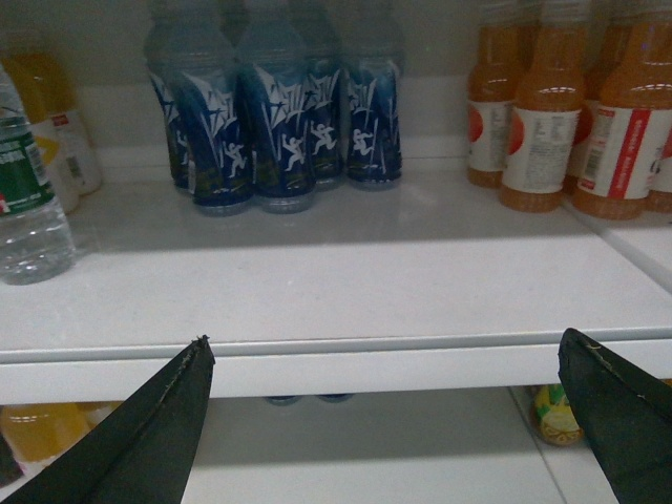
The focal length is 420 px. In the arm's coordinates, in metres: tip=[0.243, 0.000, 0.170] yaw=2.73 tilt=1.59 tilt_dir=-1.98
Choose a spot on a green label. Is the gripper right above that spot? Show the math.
Green label: at (26, 201)
Where the gripper would land: below the image
Offset right in the image ~ -0.252 m
Offset up in the image ~ 0.230 m
Image right, in the arm's axes = (cos(yaw), sin(yaw)) = (cos(2.73), sin(2.73)) = (-0.916, 0.400)
Image up, in the arm's axes = (-sin(yaw), cos(yaw)) = (-0.400, -0.916)
Move = offset right * image right + offset up * image up = -0.252 * (-0.916, 0.400) + 0.230 * (-0.400, -0.916) = (0.139, -0.311) m
New position = tip + move = (0.243, 0.000) + (0.139, -0.311) = (0.382, -0.311) m
Distance to move = sqrt(0.139**2 + (-0.311)**2) = 0.341 m
Lined up (within 0.02 m)? 0.341 >= 0.02, so no
